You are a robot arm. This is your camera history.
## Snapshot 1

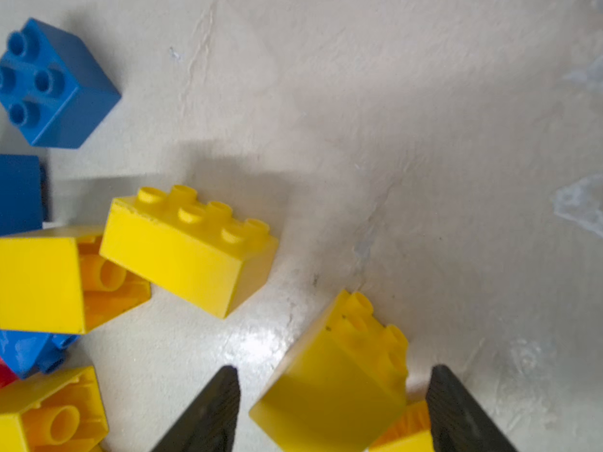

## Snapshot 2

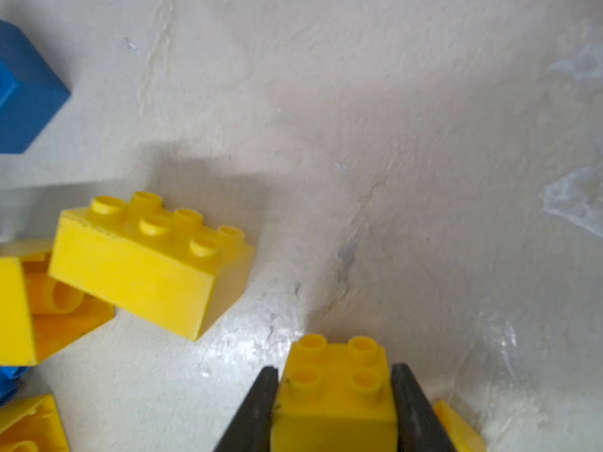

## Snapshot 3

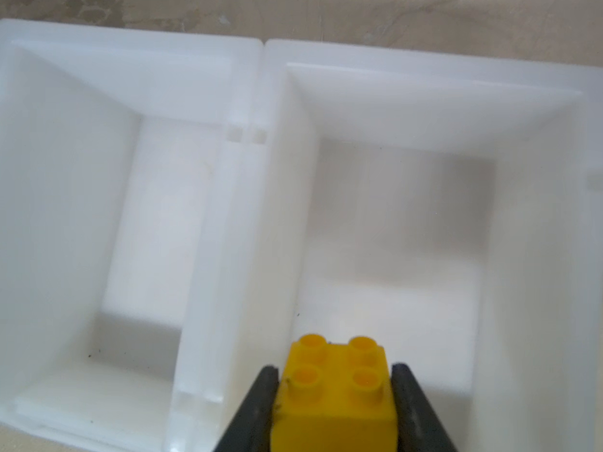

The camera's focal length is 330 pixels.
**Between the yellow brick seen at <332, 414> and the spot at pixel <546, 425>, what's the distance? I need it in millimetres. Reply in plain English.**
I'd say 76 millimetres.

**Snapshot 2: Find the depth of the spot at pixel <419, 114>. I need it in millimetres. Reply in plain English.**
103 millimetres, roughly.

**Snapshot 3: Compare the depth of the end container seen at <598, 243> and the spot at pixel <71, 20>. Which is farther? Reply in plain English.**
The spot at pixel <71, 20> is deeper.

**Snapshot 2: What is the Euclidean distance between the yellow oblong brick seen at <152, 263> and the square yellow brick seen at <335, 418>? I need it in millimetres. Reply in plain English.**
They're about 62 millimetres apart.

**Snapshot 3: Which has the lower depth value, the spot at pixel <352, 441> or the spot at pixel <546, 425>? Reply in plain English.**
The nearer one is the spot at pixel <352, 441>.

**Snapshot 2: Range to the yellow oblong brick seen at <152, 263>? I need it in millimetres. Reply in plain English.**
Somewhere near 98 millimetres.

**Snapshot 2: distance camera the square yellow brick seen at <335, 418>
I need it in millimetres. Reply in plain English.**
Around 76 millimetres.

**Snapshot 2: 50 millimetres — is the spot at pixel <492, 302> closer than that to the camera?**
no

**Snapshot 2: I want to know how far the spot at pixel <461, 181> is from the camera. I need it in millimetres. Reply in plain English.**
103 millimetres, roughly.

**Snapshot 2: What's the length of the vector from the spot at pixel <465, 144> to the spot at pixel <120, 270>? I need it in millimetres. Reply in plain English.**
The distance is about 112 millimetres.

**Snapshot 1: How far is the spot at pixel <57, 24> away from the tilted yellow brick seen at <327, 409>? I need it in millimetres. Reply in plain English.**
That's roughly 184 millimetres.

